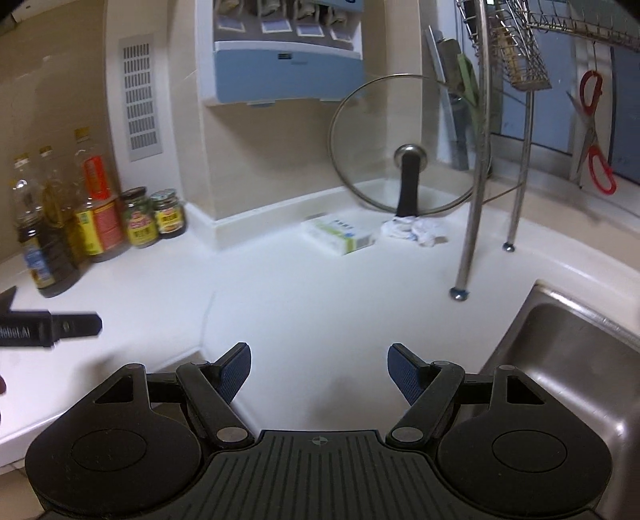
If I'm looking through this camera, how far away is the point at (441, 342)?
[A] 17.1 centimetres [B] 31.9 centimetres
B
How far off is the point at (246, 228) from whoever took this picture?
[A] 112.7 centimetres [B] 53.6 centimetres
B
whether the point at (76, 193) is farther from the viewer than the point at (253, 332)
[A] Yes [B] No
A
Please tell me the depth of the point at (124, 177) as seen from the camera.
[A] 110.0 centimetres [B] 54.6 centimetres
B
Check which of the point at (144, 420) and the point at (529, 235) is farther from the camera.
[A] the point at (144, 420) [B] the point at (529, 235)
B
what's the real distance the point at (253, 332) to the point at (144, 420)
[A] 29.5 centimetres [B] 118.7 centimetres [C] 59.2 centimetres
A
